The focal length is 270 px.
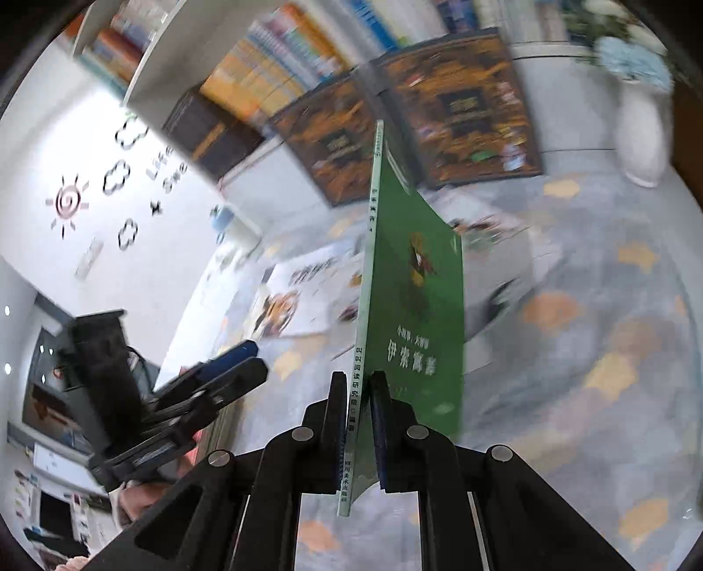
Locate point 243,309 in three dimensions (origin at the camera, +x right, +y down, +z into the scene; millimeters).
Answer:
(-224, 0, 522)

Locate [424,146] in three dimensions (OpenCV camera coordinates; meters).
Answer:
(0.109, -0.252, 0.351)

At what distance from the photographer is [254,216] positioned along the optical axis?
678 millimetres

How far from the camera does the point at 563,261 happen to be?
0.222 metres

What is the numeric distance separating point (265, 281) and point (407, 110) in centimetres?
41.0

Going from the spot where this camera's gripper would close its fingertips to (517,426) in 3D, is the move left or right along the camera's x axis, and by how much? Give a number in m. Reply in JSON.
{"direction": "right", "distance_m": 0.138}

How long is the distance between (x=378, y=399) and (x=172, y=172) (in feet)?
6.757

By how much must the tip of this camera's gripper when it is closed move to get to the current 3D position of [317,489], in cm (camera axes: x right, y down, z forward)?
(-1.1, 1.4, -6.6)

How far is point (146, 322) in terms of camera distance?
129.1 cm

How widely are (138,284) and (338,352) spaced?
158.0 centimetres

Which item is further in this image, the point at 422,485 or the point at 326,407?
the point at 326,407

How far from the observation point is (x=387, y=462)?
0.068m

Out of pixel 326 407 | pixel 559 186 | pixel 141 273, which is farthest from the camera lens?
pixel 141 273

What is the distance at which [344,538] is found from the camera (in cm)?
20.2

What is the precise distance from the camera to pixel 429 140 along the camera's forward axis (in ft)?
1.116

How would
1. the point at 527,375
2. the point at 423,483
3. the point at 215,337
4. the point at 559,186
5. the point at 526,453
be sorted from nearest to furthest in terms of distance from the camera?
the point at 423,483 < the point at 526,453 < the point at 527,375 < the point at 559,186 < the point at 215,337

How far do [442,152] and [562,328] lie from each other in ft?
0.995

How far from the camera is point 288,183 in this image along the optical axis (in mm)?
552

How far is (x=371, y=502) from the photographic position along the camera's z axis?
8.39 inches

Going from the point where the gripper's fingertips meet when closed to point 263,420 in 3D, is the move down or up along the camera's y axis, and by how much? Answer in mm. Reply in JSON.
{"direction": "down", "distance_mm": 116}

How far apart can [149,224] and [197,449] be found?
1620 millimetres

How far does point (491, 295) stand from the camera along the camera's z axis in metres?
0.258

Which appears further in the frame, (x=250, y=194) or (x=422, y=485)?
(x=250, y=194)

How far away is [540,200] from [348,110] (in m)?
0.313

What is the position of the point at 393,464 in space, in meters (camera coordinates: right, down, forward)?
(0.011, 0.044, 0.068)

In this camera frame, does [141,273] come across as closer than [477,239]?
No

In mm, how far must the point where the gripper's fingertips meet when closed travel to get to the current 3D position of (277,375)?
273
